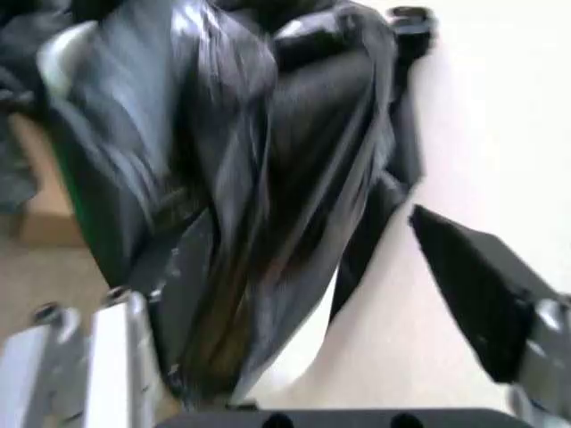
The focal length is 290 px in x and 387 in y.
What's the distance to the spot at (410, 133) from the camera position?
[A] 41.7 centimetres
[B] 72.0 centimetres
A
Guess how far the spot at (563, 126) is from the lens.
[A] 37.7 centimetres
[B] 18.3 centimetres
A
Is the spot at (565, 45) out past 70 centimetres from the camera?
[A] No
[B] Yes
A
